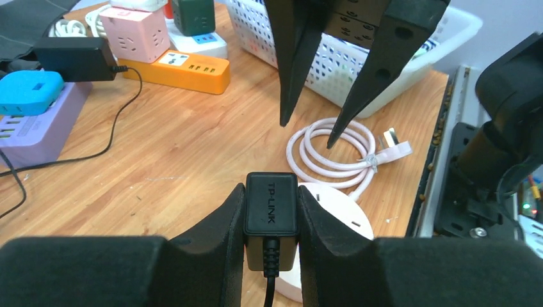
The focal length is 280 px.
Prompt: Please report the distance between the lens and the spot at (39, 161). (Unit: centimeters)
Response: Looking through the camera, the spot at (39, 161) is about 28.3 cm away.

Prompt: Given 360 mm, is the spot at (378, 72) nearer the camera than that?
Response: yes

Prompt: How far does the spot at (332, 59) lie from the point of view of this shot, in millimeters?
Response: The spot at (332, 59) lies at roughly 344 mm from the camera.

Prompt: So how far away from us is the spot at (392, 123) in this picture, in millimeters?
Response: The spot at (392, 123) sits 385 mm from the camera.

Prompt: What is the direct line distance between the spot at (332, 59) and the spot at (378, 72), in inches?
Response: The direct distance between the spot at (332, 59) and the spot at (378, 72) works out to 8.1 in.

